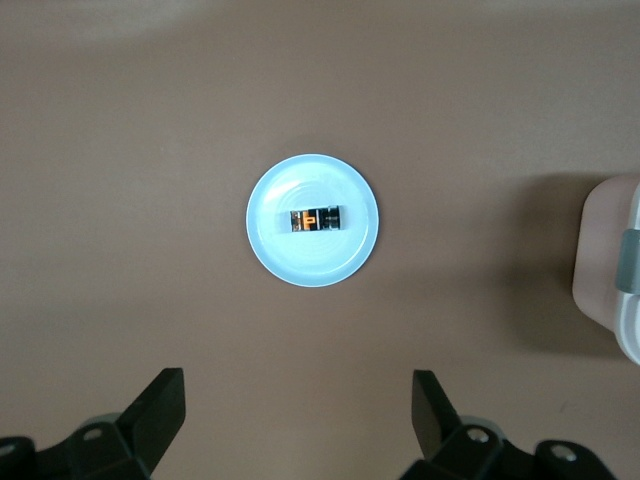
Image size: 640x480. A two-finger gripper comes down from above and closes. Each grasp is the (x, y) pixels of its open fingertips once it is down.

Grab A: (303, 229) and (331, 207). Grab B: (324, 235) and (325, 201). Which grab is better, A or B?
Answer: B

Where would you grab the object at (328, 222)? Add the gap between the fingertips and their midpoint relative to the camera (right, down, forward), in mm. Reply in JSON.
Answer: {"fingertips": [[316, 200], [317, 236]], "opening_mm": 51, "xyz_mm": [-8, -36, 549]}

